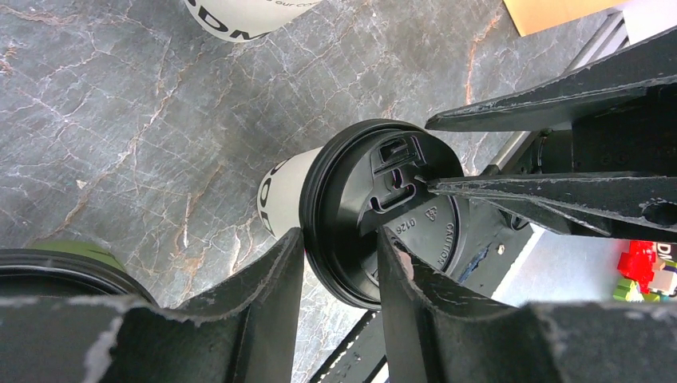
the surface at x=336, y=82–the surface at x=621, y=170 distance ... 8 inches
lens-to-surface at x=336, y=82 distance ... 11 inches
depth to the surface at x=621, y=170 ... 6 inches
